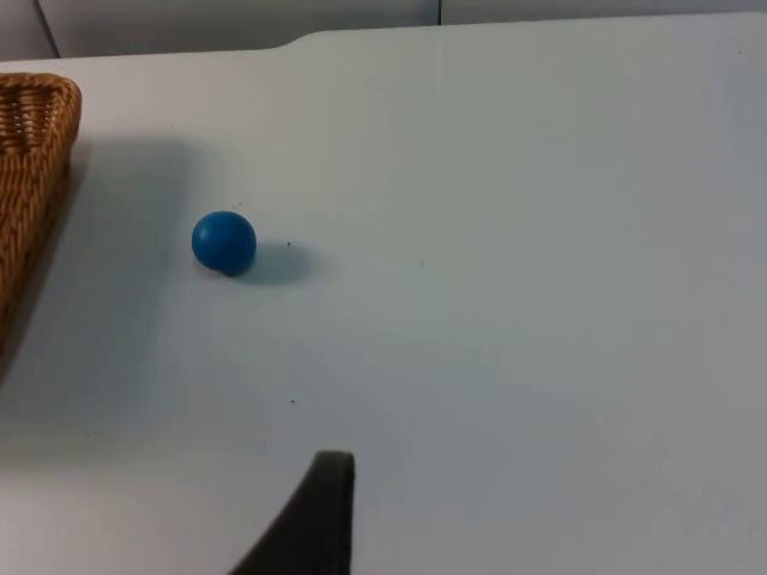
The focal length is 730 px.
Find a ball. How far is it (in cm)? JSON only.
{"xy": [224, 241], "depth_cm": 48.9}
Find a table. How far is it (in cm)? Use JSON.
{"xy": [539, 240], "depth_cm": 53.4}
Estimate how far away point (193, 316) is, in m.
0.49
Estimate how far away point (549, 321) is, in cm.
48.2
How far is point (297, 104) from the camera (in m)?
0.66
